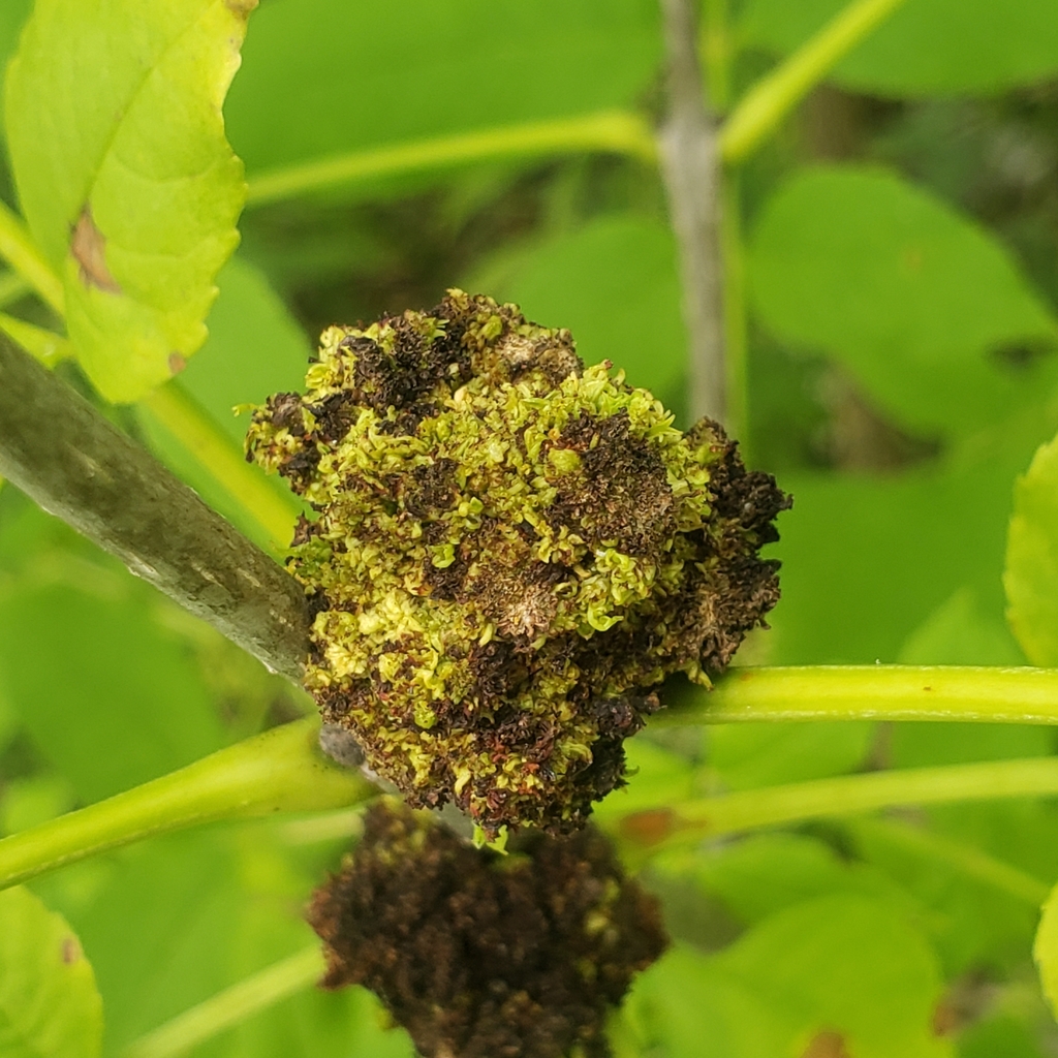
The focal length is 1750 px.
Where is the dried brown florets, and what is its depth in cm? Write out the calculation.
Location: (505, 554)
Endpoints: (366, 329), (620, 782)
Size in the image = √((620 - 366)² + (782 - 329)²) = 519 px
Actual size ≈ 2.3 cm
Distance from the camera = focal length · actual size / size in the image = 1750 · 2.3 / 519 = 7.8 cm
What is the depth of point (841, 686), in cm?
7.7
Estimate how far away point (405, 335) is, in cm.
7.8
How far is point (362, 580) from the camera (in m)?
0.079
